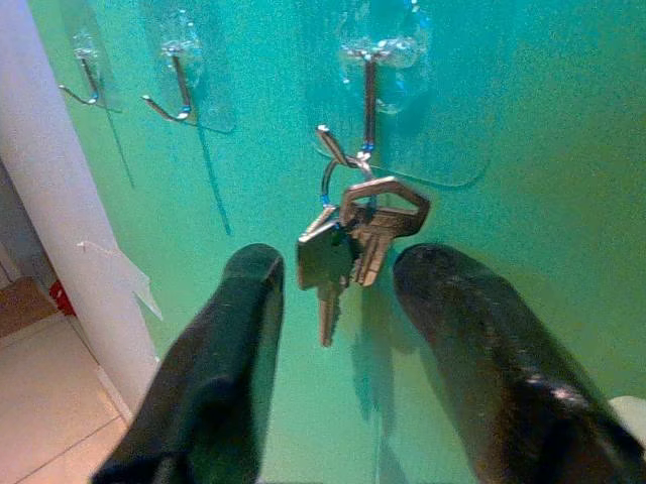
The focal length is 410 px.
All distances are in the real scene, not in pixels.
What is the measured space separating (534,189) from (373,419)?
0.110 meters

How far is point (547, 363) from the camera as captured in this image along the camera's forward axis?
0.063m

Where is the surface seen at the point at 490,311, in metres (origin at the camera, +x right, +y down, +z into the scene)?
(0.030, 0.013, 0.074)

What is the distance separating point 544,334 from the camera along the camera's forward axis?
0.070 meters

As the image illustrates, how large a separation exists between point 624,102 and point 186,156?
15.3cm

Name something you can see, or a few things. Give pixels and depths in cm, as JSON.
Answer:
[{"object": "hook", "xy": [369, 96], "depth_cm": 9.6}]

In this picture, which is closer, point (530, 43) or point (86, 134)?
point (530, 43)

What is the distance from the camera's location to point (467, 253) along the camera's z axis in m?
0.092

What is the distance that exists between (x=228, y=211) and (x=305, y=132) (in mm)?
63

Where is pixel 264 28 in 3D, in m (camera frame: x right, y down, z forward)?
(-0.016, -0.058, 0.113)

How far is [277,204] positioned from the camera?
142mm

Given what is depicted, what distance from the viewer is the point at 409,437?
0.141 meters

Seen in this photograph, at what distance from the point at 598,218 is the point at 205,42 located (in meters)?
0.123

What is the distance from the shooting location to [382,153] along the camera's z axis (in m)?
0.101

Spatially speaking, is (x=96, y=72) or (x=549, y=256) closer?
(x=549, y=256)

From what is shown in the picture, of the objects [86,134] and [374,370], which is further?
[86,134]

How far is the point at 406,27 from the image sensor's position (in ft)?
0.280

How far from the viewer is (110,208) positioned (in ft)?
0.959
